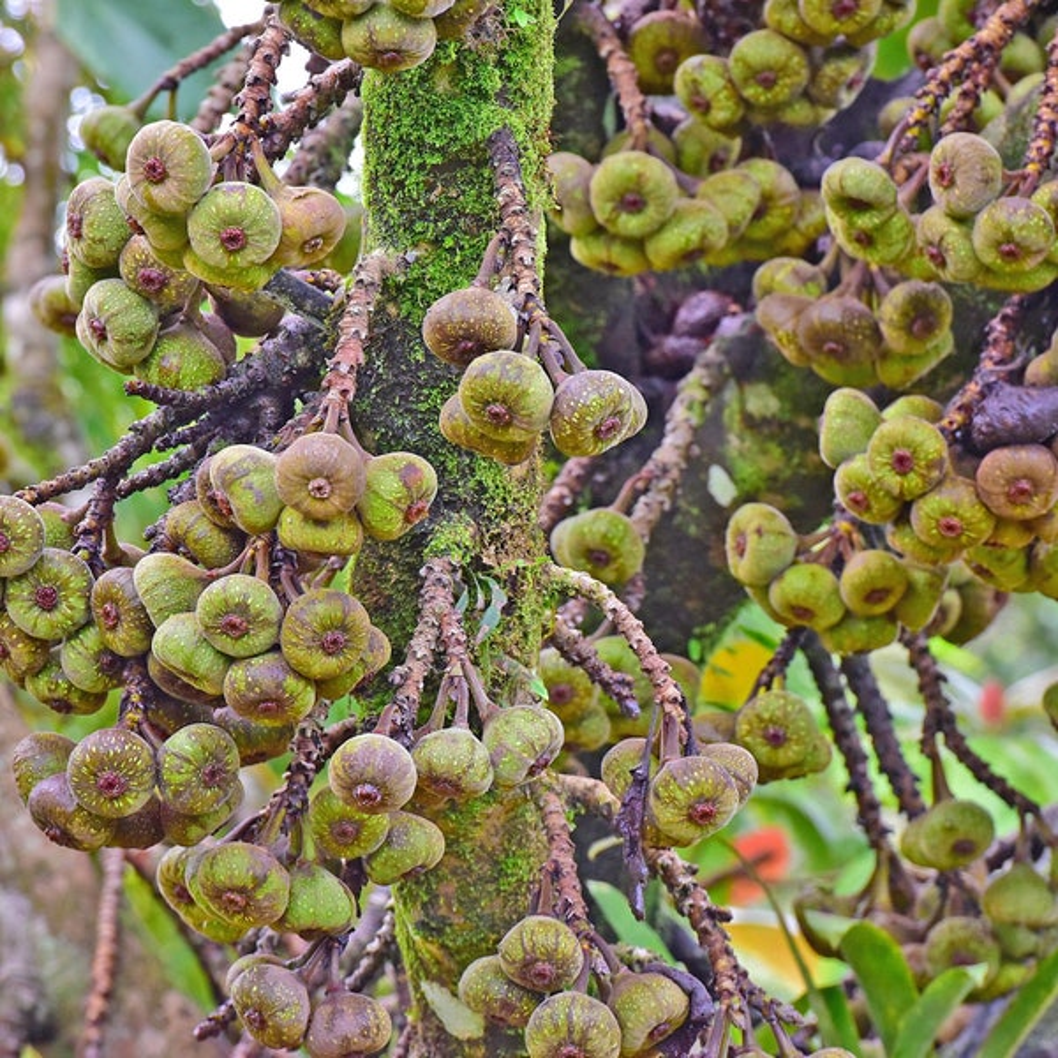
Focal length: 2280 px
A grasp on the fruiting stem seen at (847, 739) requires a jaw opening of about 0.012 m.
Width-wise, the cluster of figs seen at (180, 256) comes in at 0.111 m.
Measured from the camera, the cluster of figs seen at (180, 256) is 0.820 m away.
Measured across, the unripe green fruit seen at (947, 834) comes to 0.032 m.
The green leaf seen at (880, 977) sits 1.087 m from the camera.
